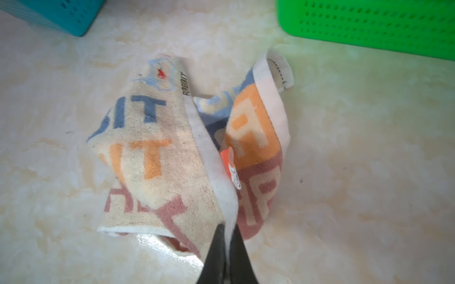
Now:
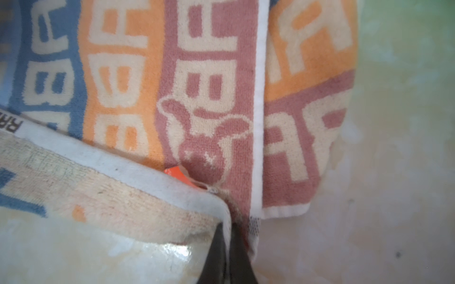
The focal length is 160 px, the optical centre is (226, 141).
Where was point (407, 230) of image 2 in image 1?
[304, 170]
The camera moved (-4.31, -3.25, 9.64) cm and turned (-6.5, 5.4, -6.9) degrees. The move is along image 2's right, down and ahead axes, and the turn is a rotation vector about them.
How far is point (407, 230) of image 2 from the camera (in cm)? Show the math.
In image 1: (304, 170)
Lens distortion: small, but non-square pixels can throw off triangulation
Depth ≈ 9.9 cm
